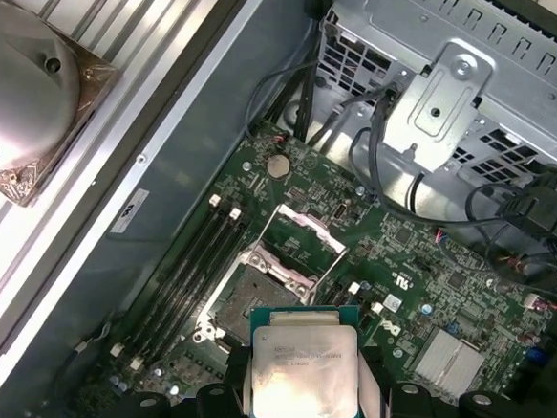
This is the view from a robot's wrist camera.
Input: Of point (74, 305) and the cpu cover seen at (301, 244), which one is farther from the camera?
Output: The cpu cover seen at (301, 244)
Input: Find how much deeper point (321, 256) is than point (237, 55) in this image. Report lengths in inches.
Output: About 4.1 inches
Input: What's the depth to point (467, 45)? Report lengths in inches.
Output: About 10.0 inches
